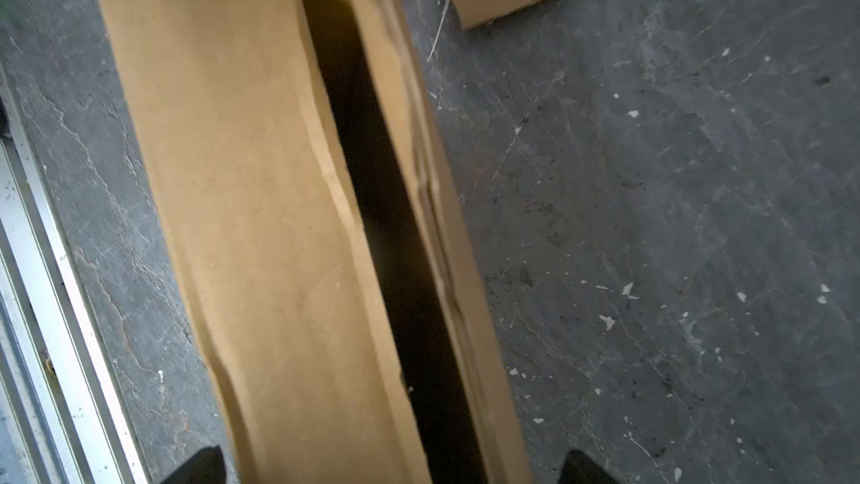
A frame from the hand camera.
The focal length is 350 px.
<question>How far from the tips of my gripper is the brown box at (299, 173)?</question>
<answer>3.0 in.</answer>
